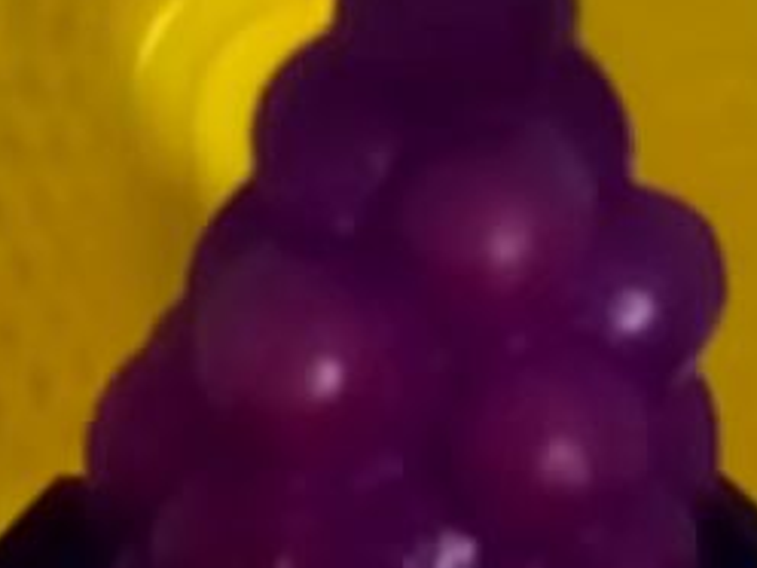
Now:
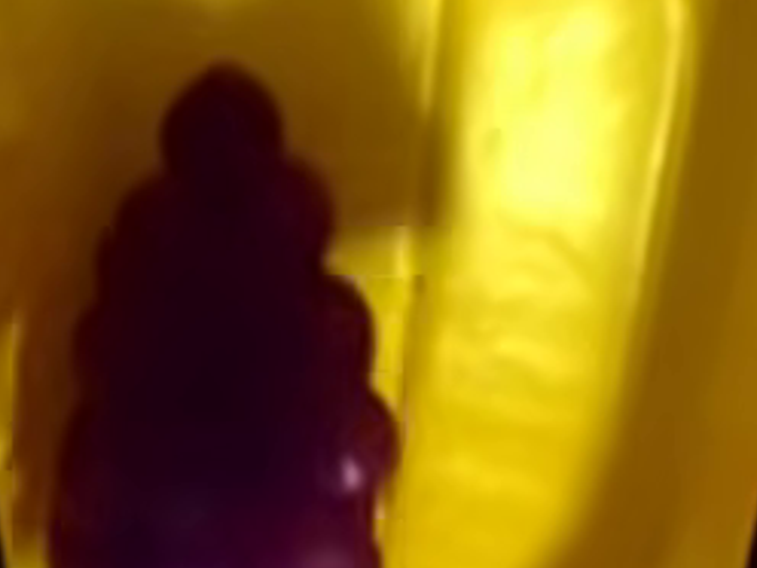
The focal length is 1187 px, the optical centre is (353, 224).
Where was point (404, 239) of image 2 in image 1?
hidden
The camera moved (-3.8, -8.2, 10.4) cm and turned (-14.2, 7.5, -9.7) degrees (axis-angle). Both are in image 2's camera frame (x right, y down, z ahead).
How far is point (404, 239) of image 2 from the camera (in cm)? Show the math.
Same point in image 1: hidden, so can't triangulate
Estimated depth ≈ 22.3 cm
